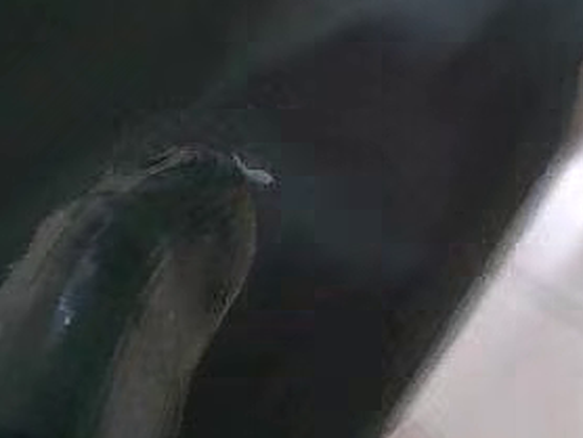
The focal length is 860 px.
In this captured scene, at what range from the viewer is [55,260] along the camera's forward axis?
0.232ft

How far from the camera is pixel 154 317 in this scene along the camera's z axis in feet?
0.241

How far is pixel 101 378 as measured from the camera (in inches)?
2.55

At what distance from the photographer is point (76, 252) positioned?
7.1 cm

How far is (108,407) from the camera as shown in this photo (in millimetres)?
65

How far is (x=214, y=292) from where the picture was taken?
0.301ft

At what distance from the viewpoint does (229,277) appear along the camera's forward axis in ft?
0.318

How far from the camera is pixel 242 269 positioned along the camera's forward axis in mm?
102
